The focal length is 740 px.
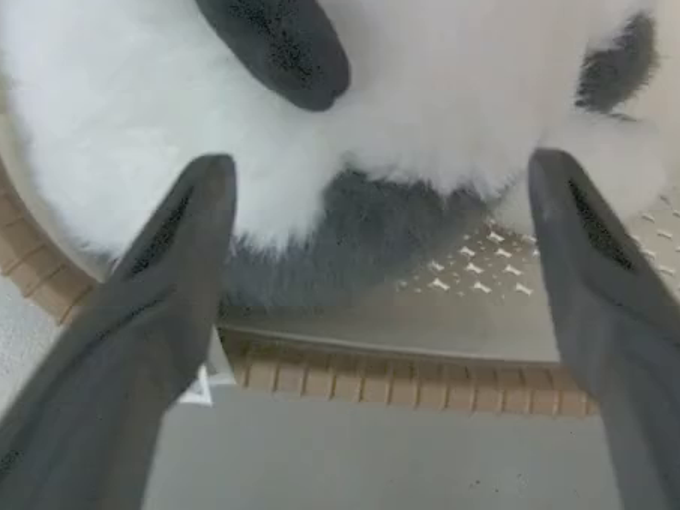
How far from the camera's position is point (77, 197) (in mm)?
169

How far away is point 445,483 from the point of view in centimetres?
35.5

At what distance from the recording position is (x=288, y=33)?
13.4 cm

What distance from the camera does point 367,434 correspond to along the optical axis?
1.159 ft

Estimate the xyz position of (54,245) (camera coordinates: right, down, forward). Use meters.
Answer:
(-0.064, -0.003, 0.173)

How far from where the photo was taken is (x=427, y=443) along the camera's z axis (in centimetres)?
35.2

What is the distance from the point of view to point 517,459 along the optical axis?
0.350 m

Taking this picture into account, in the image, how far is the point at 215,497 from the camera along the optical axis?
14.27 inches

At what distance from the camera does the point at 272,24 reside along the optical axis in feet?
0.438

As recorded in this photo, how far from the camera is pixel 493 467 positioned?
352 millimetres
